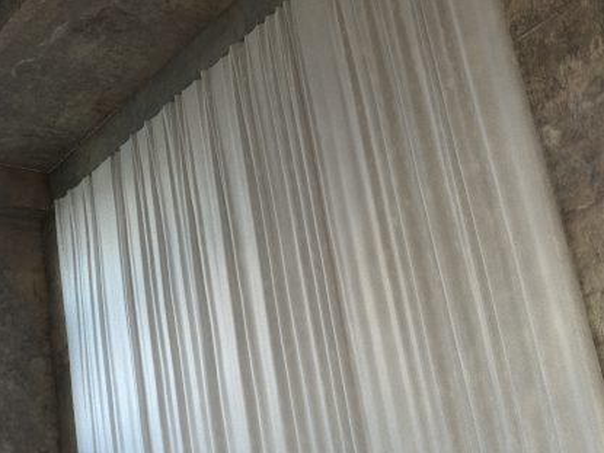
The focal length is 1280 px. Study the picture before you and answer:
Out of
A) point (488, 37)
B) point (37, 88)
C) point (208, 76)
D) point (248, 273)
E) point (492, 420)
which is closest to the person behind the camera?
point (492, 420)

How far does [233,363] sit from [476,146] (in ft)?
12.4

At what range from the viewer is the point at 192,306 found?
1438 centimetres

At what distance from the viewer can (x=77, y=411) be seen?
1605 cm

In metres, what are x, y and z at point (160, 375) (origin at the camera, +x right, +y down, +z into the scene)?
(-1.64, 1.72, 14.70)

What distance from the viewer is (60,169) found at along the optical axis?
1763 centimetres

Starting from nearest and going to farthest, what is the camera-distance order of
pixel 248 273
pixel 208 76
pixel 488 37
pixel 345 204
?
pixel 488 37
pixel 345 204
pixel 248 273
pixel 208 76

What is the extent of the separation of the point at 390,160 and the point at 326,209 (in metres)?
0.98

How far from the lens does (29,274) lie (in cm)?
1737

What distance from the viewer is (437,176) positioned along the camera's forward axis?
461 inches

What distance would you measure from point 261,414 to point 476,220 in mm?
3329

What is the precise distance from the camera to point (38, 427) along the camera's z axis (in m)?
16.5

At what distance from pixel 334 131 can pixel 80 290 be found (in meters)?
5.03

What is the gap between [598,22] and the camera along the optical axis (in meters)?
10.8

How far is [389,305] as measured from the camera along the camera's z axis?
11.9 meters

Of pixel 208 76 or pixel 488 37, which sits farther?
pixel 208 76

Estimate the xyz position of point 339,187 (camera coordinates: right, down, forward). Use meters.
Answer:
(0.36, -0.38, 12.68)

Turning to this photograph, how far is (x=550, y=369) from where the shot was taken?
33.9 feet

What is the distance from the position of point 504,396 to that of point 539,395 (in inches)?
11.7

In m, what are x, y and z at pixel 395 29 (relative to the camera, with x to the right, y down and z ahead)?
(0.86, -1.84, 12.37)

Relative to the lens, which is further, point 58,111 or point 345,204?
point 58,111

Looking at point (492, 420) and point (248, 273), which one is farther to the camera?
point (248, 273)

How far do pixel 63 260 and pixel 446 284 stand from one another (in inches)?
280
